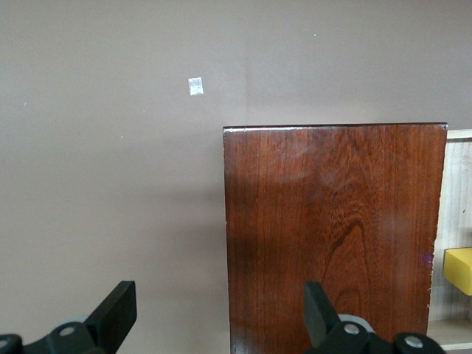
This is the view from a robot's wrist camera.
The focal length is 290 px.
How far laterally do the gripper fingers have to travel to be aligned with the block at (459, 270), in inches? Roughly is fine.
Roughly 13 in right for the block at (459, 270).

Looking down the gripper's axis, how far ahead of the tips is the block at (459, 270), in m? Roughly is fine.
0.25 m or so.

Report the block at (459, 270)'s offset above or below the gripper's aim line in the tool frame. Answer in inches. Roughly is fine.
Shift 4 in down.

